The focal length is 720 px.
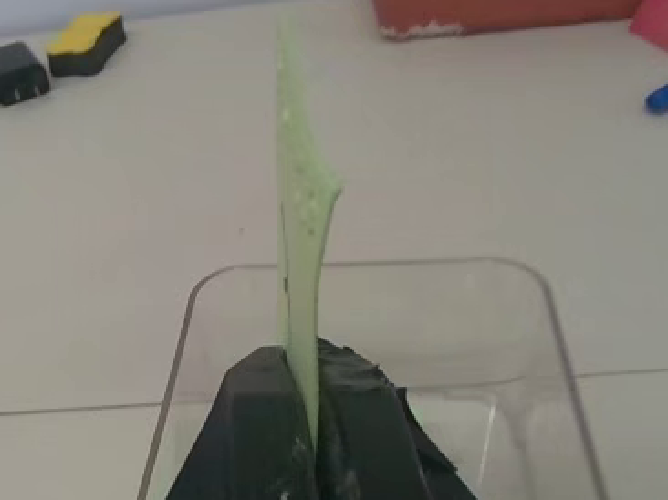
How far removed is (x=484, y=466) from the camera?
223 mm

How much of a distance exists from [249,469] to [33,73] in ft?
1.631

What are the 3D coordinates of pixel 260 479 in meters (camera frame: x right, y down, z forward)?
(-0.007, 0.021, 0.063)

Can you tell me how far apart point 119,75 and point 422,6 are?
215mm

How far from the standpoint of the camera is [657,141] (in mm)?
385

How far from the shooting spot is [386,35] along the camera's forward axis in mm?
510

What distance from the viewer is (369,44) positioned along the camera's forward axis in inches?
20.24

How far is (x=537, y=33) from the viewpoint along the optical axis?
1.641 feet

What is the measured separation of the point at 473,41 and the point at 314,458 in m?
0.469

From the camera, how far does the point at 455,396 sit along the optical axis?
24.6cm

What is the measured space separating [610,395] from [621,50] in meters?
0.293

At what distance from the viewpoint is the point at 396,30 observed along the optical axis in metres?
0.502

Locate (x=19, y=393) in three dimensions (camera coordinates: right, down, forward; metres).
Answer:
(-0.121, 0.055, 0.258)

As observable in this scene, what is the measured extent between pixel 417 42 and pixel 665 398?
33.1cm

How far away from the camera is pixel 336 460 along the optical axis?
66 millimetres

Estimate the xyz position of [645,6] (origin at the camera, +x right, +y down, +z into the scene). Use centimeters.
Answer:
(19.2, -15.1, 48.4)

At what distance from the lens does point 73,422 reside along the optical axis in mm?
244

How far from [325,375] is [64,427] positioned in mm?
198
